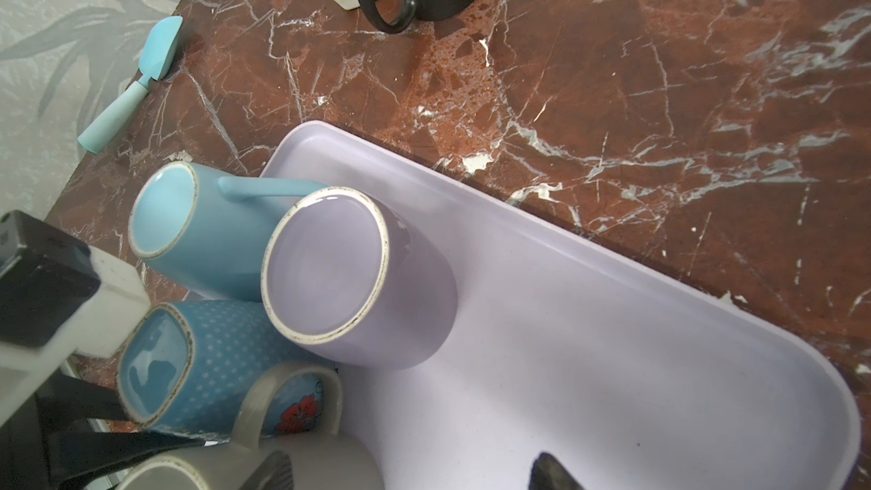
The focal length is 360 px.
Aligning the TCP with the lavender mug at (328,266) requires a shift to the left.
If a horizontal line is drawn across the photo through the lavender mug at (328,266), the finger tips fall below it.
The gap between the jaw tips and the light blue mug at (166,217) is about 0.188 meters.
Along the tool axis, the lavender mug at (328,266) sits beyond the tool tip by 0.093 meters.
